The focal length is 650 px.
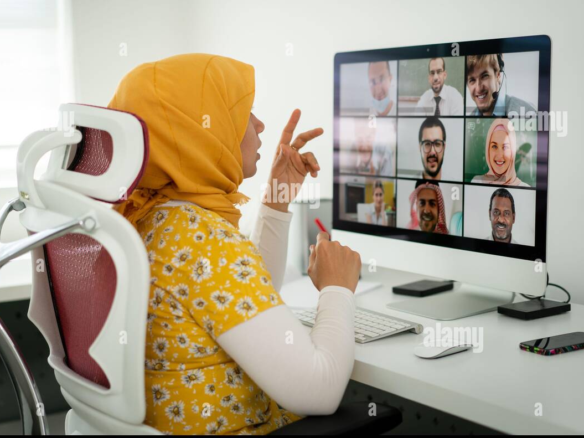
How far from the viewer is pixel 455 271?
140cm

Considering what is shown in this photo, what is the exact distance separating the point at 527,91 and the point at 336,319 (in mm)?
571

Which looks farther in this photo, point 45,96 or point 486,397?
point 45,96

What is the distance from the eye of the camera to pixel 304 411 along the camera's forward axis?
0.97 meters

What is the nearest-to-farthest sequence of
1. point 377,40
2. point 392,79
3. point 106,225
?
1. point 106,225
2. point 392,79
3. point 377,40

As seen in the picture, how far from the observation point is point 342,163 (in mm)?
1626

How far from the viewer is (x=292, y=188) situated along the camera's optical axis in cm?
148

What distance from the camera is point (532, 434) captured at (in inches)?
35.1

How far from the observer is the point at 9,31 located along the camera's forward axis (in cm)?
247

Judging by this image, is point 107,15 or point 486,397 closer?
point 486,397

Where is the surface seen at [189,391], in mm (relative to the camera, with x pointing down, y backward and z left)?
(265, -993, 158)

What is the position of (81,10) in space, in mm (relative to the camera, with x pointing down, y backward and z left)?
(-835, -2597, 844)

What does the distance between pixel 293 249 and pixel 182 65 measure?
0.89 meters

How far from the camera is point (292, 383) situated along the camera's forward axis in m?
0.93

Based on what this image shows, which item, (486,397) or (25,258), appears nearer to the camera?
(486,397)

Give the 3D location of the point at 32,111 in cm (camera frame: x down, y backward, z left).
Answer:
(-42, -253, 102)

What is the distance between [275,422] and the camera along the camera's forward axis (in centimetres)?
110

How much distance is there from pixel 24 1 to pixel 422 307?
198cm

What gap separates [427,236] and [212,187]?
553mm

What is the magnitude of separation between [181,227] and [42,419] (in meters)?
0.36

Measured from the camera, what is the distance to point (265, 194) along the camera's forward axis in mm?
1467

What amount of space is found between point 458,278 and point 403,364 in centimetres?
37

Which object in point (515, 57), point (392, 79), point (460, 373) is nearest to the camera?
point (460, 373)
